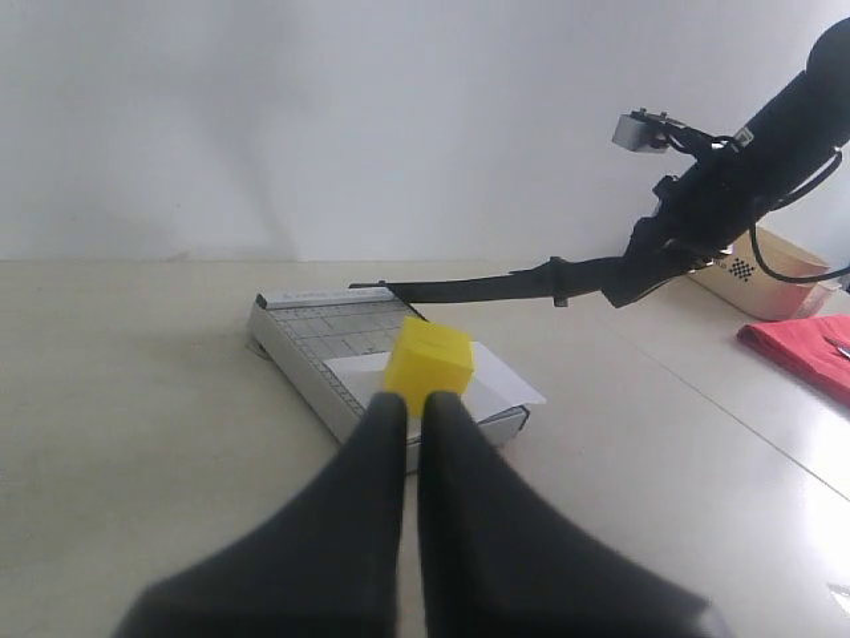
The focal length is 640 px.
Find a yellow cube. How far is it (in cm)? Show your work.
Location: (432, 355)
Edges: (391, 357), (466, 384)
Size in the image = sqrt((466 - 391)^2 + (384 - 357)^2) = 80 px
Actual size ≈ 6.6 cm
Depth = focal length * actual size / size in the image = 640 * 6.6 / 80 = 52.8 cm
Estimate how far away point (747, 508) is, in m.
0.662
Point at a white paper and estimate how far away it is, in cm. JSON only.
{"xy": [497, 388], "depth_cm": 62.1}
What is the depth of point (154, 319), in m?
0.602
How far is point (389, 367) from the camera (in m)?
0.544
